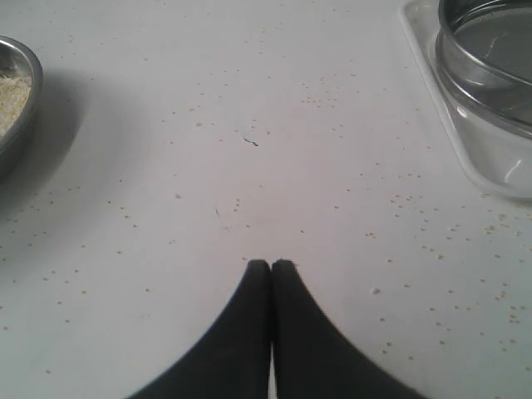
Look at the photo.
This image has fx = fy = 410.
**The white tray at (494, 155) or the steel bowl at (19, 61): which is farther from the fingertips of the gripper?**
the steel bowl

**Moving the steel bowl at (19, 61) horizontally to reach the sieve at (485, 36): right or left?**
right

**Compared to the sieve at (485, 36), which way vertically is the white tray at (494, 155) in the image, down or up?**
down

